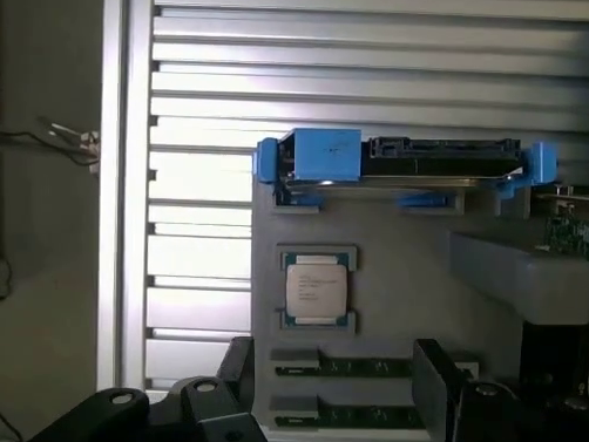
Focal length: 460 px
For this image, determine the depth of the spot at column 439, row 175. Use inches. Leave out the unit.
7.3
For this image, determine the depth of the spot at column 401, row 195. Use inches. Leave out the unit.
12.9
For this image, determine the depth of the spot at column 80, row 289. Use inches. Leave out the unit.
46.5
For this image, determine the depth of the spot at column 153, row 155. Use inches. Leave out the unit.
13.5
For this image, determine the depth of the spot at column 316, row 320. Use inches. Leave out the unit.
12.8
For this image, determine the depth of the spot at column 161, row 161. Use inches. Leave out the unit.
13.5
